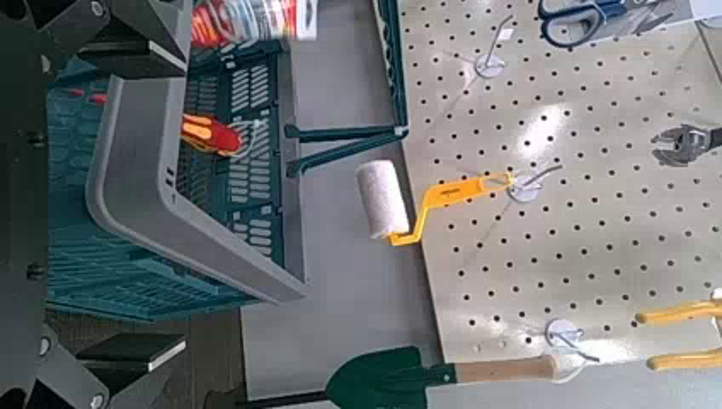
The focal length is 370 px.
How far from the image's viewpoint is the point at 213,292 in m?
0.274

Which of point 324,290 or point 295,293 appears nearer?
point 295,293

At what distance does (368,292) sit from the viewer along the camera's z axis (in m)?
0.485

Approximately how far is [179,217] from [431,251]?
0.349 m

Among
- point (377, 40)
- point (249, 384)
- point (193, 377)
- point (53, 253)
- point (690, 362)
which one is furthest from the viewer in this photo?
point (377, 40)

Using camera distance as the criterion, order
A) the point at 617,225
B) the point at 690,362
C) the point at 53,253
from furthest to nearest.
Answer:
the point at 617,225, the point at 690,362, the point at 53,253

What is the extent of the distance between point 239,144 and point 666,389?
0.545 metres

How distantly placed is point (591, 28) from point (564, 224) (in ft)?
0.730

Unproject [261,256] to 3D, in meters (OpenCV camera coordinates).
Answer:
(-0.062, 0.031, 0.227)

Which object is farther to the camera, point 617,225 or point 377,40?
point 377,40

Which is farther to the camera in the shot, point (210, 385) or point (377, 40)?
point (377, 40)

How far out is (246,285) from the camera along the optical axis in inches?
9.70

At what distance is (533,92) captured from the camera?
0.480 meters

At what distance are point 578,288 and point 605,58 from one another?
0.301m

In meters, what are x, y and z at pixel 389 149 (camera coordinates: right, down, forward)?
(0.037, -0.081, 0.518)

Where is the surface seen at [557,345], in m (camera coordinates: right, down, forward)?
(0.220, 0.156, 0.413)

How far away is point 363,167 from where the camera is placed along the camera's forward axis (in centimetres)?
39.9

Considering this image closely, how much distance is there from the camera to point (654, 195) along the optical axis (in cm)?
43.3

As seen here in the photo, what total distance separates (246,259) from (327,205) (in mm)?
314

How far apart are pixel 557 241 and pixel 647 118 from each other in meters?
0.194

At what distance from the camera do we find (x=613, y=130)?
45.5cm

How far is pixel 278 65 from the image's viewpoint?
42.0 centimetres

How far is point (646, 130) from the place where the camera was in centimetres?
45.0
